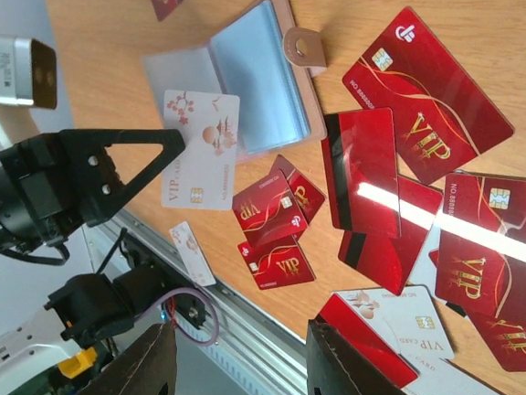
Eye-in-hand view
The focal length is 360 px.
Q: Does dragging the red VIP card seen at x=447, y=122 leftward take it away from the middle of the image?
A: no
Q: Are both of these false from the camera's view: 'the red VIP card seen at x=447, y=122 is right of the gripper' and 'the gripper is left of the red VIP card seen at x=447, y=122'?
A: no
